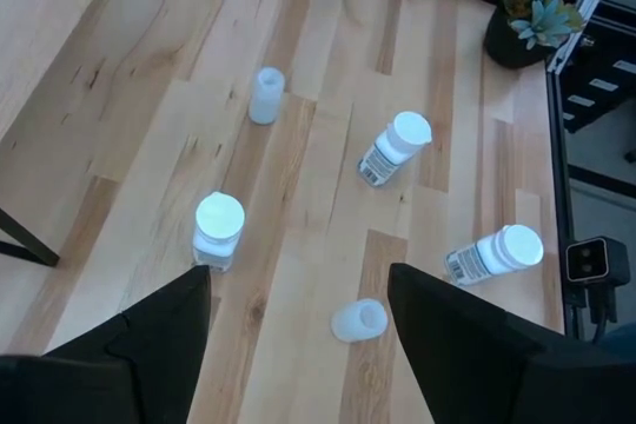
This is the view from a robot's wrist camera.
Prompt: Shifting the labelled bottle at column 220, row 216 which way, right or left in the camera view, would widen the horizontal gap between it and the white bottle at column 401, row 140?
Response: left

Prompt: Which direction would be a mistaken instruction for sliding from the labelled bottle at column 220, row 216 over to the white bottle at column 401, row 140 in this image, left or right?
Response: left

